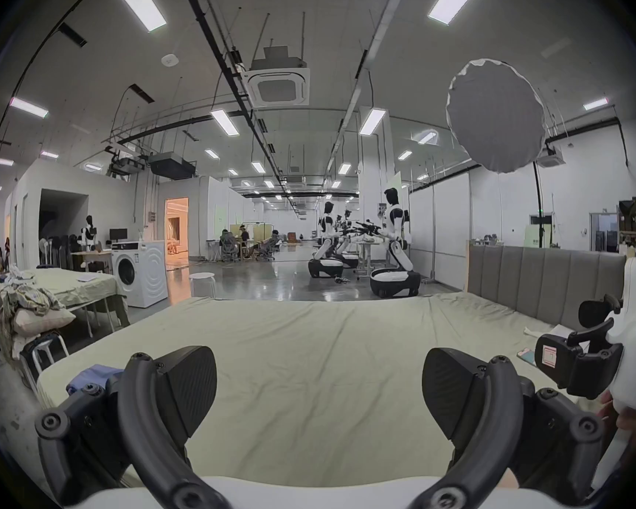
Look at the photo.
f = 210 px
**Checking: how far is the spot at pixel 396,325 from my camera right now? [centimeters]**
84.9 cm

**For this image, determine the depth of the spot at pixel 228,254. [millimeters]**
6813 mm

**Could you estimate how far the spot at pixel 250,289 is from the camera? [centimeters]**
360.6 cm

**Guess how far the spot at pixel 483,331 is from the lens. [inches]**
26.0 in

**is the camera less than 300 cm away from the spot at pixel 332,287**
no

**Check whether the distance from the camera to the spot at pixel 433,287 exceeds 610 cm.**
no

